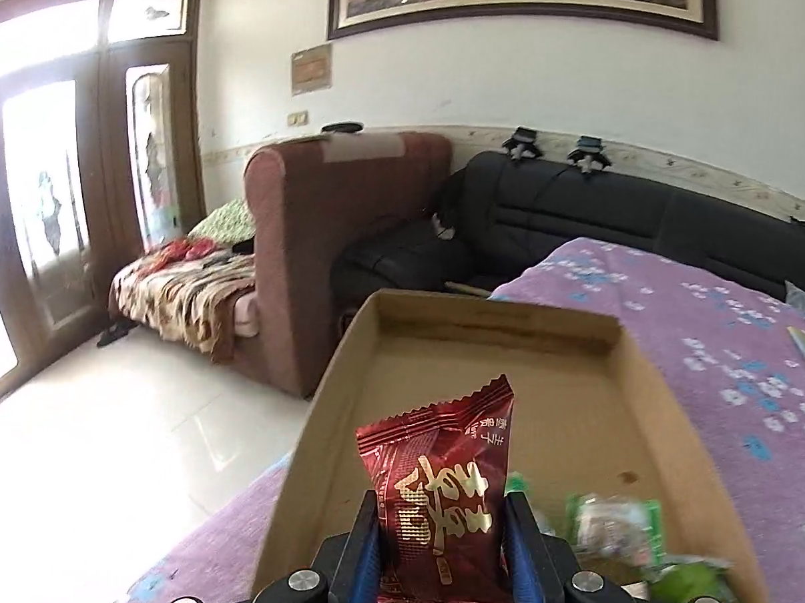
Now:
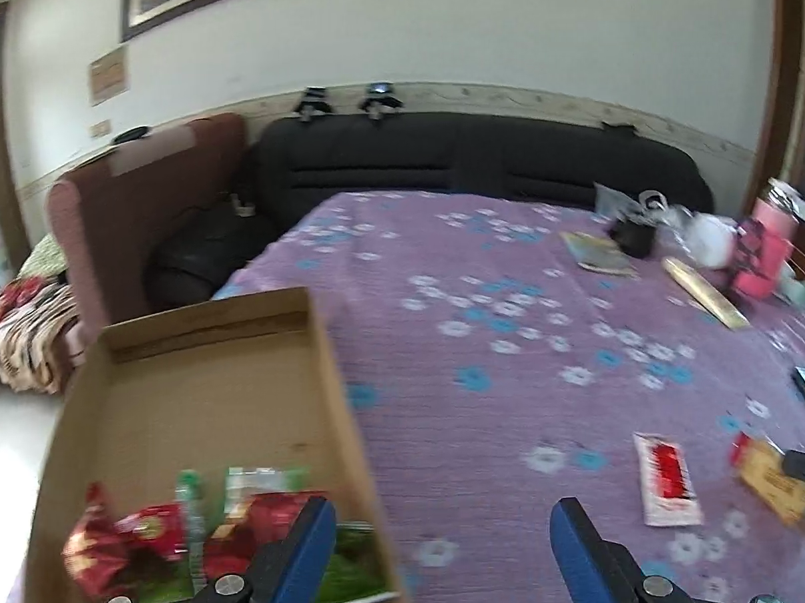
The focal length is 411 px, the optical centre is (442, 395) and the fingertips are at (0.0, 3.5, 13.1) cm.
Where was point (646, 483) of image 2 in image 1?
out of view
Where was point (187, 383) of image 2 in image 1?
[481, 378]
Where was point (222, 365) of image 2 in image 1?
[520, 371]
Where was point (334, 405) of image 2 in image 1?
[663, 443]
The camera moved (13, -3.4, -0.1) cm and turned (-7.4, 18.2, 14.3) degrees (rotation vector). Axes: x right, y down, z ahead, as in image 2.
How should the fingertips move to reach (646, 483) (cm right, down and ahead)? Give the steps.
In image 1: out of view, so can't triangulate
Depth ≈ 23.8 cm
Right of the camera ≈ 13.2 cm
Down from the camera ≈ 5.7 cm
Offset = (right, down, depth) - fingertips = (13.2, 5.7, 23.8) - (0.0, 3.5, 13.1) = (13.2, 2.2, 10.7) cm
Between the fingers? no
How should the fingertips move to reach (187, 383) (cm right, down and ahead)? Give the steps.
In image 1: (481, 378)
Lens distortion: too large to triangulate
Depth ≈ 27.7 cm
Right of the camera ≈ -19.9 cm
Down from the camera ≈ -1.0 cm
Offset = (right, down, depth) - fingertips = (-19.9, -1.0, 27.7) - (0.0, 3.5, 13.1) = (-19.9, -4.5, 14.6) cm
Between the fingers? no
